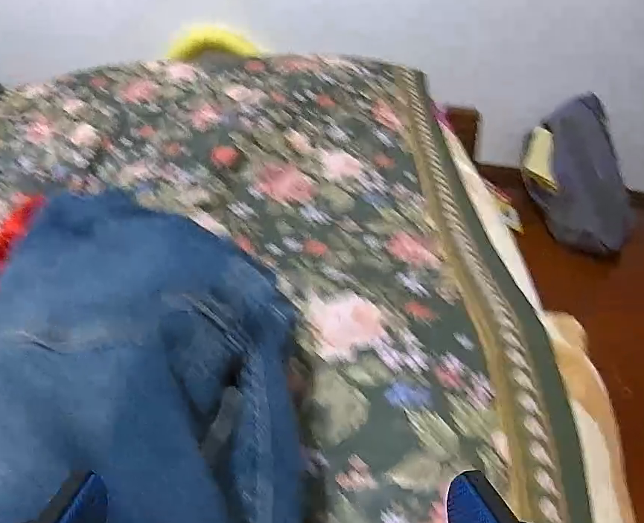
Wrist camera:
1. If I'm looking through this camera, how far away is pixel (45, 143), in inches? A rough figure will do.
~22 in
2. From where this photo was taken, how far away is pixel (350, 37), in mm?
~1274 mm
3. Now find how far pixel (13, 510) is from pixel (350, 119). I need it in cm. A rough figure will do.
~57 cm
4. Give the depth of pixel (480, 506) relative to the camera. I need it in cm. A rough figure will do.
~9 cm
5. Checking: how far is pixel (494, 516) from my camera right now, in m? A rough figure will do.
~0.08 m
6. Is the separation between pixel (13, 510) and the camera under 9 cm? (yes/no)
no
